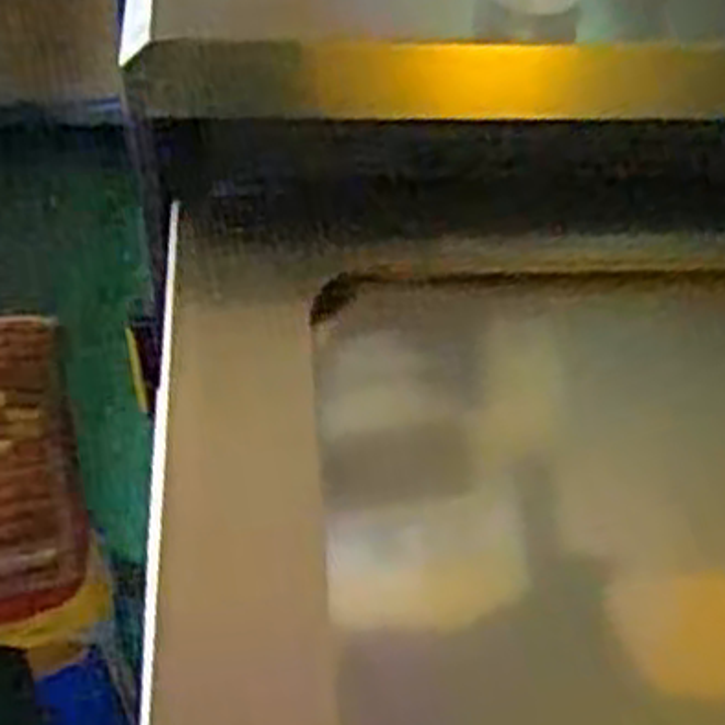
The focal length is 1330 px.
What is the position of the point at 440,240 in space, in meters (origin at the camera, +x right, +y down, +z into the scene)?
(0.056, -0.087, 0.948)

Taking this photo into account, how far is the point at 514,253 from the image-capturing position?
0.958m

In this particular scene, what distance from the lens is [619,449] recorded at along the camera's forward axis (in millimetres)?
1062

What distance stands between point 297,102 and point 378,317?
16.6 cm

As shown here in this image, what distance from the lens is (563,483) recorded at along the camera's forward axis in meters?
1.074

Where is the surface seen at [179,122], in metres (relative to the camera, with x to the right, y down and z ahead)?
(-0.127, -0.169, 0.947)

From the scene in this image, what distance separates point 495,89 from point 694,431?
0.333 meters

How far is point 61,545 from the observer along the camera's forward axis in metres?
1.223

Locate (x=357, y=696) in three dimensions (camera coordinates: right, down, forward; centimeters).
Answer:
(-0.2, 25.3, 102.3)

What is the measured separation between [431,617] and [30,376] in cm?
53.9

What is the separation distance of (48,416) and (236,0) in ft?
1.516

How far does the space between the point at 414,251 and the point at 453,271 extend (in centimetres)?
3.2

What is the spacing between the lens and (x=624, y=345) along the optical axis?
39.81 inches

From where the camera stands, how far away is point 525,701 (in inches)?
39.11

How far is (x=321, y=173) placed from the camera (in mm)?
953

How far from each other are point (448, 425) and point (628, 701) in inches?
9.77

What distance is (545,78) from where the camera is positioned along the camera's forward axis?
91.1 centimetres

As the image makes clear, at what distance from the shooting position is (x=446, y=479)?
107.1 centimetres
